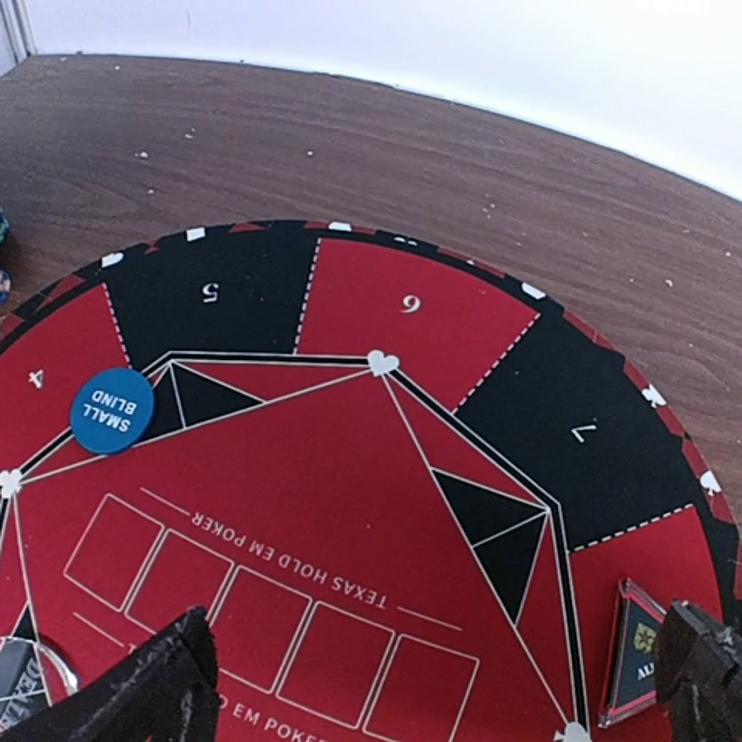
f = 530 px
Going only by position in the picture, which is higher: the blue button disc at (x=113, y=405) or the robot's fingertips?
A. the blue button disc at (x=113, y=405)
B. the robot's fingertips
A
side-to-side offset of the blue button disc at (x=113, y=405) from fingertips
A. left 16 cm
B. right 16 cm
A
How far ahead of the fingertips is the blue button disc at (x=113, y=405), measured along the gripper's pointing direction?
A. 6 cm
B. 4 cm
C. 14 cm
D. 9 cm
C
